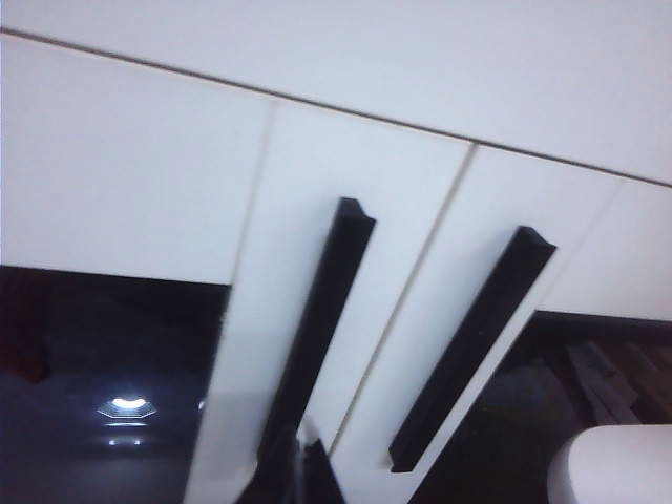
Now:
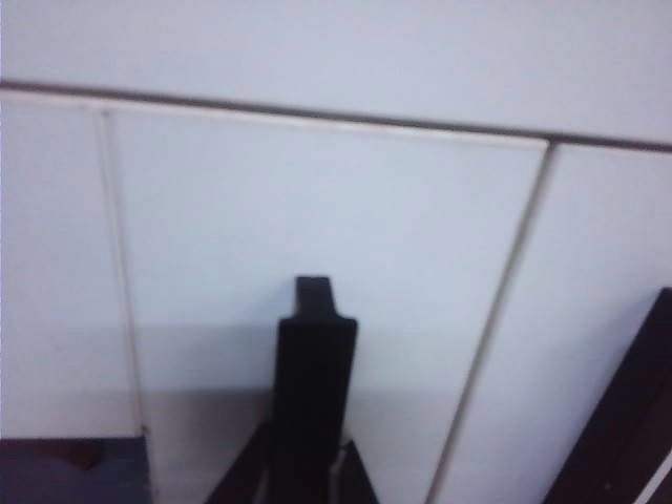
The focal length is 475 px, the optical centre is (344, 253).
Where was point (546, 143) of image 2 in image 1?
[471, 143]
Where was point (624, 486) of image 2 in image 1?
[492, 331]
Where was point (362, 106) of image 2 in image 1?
[397, 119]
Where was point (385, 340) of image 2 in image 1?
[383, 237]
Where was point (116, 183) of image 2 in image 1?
[281, 141]
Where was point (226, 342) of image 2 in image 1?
[307, 229]
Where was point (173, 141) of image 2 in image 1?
[312, 125]
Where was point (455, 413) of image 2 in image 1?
[410, 284]
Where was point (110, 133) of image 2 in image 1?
[285, 118]
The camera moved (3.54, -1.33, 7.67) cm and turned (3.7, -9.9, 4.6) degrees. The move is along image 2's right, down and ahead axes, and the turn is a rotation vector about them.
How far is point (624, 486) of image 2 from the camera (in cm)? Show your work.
In image 1: (492, 331)
Lens distortion: small
With the camera's turn undone = (492, 331) rotated by (-3.7, 9.9, -4.6) degrees = (599, 353)
Parallax in y = 353 − 486 = -133 px
Pixels from centre = 353 − 253 = 100 px
Depth = (focal length × move down − pixels from centre × move ahead) ÷ parallax = (475 × (-1.33) − 100 × 7.67) ÷ (-133) = (-631.75 − 767) ÷ (-133) = -1398.75 ÷ (-133) = 10.5 cm
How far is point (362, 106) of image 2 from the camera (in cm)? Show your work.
In image 1: (397, 119)
Lens distortion: small
With the camera's turn undone = (397, 119) rotated by (-3.7, 9.9, -4.6) degrees = (471, 141)
Parallax in x = 471 − 362 = 109 px
Pixels from centre = 471 − 344 = 127 px
Depth = (focal length × move right − pixels from centre × move ahead) ÷ parallax = (475 × 3.54 − 127 × 7.67) ÷ 109 = (1681.5 − 974.09) ÷ 109 = 707.41 ÷ 109 = 6.5 cm
